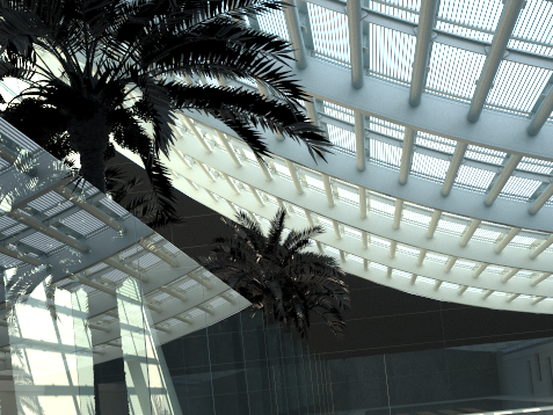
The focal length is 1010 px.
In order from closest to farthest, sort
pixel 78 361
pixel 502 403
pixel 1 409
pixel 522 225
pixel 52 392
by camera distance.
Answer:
pixel 1 409 → pixel 52 392 → pixel 78 361 → pixel 522 225 → pixel 502 403

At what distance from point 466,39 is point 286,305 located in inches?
981

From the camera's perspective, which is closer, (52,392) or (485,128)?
(52,392)

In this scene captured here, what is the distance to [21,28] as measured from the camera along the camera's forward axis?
9.28m

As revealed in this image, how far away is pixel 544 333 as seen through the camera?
130 feet

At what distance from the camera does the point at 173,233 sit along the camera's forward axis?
137 feet

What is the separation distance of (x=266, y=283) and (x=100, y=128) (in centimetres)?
1835

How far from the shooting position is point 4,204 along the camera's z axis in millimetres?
4601

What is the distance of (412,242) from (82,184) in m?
22.7

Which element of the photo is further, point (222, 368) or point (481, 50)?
point (481, 50)

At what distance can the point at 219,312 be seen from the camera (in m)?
11.0

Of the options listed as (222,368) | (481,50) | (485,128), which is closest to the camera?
(222,368)

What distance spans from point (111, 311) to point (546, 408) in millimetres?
33484

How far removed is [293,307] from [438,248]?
34.8 ft

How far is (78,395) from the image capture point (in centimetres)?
532

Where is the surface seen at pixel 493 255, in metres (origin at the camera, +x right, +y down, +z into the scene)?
(5.98, 1.34, 27.90)

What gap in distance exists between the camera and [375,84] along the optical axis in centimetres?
1651

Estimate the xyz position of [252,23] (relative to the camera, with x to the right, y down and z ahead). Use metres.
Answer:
(-0.39, -2.93, 16.84)

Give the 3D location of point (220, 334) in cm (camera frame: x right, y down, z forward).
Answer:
(-60, 138, 1087)

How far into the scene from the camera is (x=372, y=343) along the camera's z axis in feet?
132

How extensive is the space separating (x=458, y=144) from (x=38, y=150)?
13.4 metres

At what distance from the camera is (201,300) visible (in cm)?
982

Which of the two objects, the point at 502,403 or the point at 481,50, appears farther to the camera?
the point at 502,403
